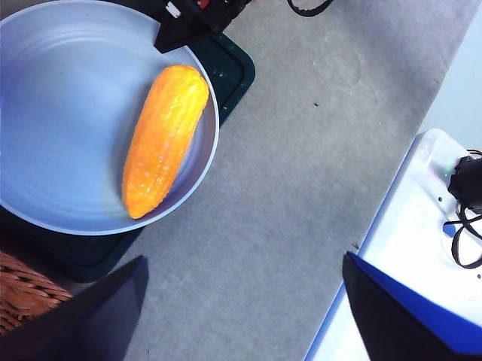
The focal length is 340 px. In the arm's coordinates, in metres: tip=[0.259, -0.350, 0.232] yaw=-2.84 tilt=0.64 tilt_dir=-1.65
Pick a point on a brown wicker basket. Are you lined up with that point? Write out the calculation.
Brown wicker basket: pixel (28, 293)
Going straight down, the gripper lands at: (189, 262)
Gap right in the image ≈ -0.112 m
Gap up in the image ≈ -0.019 m
Image right, in the arm's axes = (cos(yaw), sin(yaw)) = (cos(-2.84), sin(-2.84)) = (-0.955, -0.297)
Image up, in the arm's axes = (-sin(yaw), cos(yaw)) = (0.297, -0.955)
Move = gap right × image right + gap up × image up = -0.112 × (-0.955, -0.297) + (-0.019) × (0.297, -0.955) = (0.101, 0.051) m
Goal = tip + move = (0.259, -0.350) + (0.101, 0.051) = (0.360, -0.299) m
Distance to move = √(0.101² + 0.051²) = 0.113 m
Lined up (within 0.02 m)? 0.113 ≥ 0.02, so no
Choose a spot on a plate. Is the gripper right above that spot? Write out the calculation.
Plate: pixel (83, 63)
Going straight down, the gripper lands at: (189, 262)
Gap right in the image ≈ -0.103 m
Gap up in the image ≈ 0.180 m
Image right, in the arm's axes = (cos(yaw), sin(yaw)) = (cos(-2.84), sin(-2.84)) = (-0.955, -0.297)
Image up, in the arm's axes = (-sin(yaw), cos(yaw)) = (0.297, -0.955)
Move = gap right × image right + gap up × image up = -0.103 × (-0.955, -0.297) + 0.180 × (0.297, -0.955) = (0.152, -0.141) m
Goal = tip + move = (0.259, -0.350) + (0.152, -0.141) = (0.411, -0.491) m
Distance to move = √(0.152² + (-0.141)²) = 0.207 m
Lined up (within 0.02 m)? 0.207 ≥ 0.02, so no
